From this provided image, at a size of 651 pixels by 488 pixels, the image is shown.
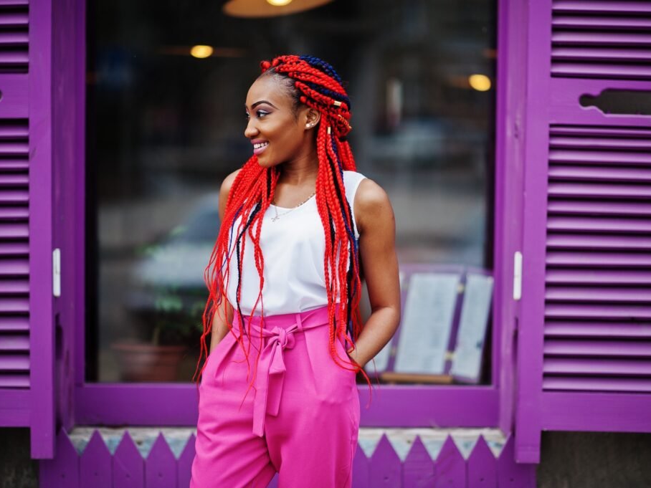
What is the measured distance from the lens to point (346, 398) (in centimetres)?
216

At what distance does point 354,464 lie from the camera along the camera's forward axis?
10.4 feet

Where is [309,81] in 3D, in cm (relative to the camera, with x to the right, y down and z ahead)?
(-5, -47, 222)

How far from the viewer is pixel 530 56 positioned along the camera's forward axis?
299cm

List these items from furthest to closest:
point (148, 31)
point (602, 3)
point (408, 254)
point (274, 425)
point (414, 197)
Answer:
point (414, 197) → point (408, 254) → point (148, 31) → point (602, 3) → point (274, 425)

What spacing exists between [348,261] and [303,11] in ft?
10.2

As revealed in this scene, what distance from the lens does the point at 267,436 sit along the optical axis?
2.18 metres

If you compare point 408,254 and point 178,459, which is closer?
point 178,459

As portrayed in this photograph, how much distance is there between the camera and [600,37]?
3.01m

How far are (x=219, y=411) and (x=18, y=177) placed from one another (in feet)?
4.79

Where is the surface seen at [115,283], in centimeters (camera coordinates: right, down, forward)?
(-123, 23, 449)

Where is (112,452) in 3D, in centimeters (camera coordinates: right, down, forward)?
(-91, 89, 326)

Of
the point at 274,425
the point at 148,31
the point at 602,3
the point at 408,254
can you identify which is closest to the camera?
the point at 274,425

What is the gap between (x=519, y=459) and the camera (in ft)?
10.1

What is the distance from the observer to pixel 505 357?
3427 mm

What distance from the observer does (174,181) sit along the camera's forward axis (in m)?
5.91

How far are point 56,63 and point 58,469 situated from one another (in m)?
1.68

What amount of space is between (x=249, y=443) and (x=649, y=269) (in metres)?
1.81

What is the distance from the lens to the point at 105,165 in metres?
4.80

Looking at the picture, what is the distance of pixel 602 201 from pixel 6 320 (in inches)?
95.7

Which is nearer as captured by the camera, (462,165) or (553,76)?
(553,76)

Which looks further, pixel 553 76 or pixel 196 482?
pixel 553 76

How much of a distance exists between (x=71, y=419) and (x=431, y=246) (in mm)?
3881
